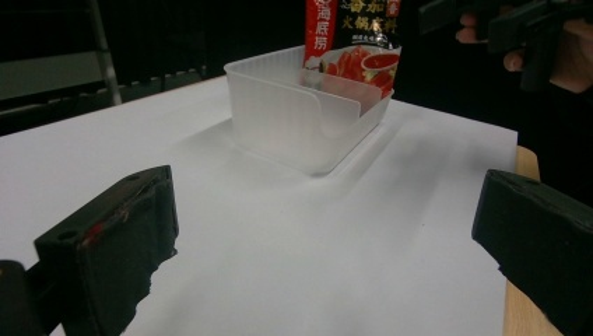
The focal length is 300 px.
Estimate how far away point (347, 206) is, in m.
0.29
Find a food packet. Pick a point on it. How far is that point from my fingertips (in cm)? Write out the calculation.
Where the fingertips would meet: pixel (322, 188), depth: about 11.4 cm
Food packet: pixel (353, 48), depth: about 43.2 cm
Ahead = object depth - fingertip depth = 43.2 - 11.4 = 31.8 cm
Right of the fingertips: about 7.1 cm
Down from the fingertips: about -17.8 cm
Total distance = sqrt(ahead^2 + right^2 + down^2) = sqrt(31.8^2 + 7.1^2 + (-17.8)^2) = 37.1 cm
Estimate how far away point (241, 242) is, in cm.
24.3
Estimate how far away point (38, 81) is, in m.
1.43
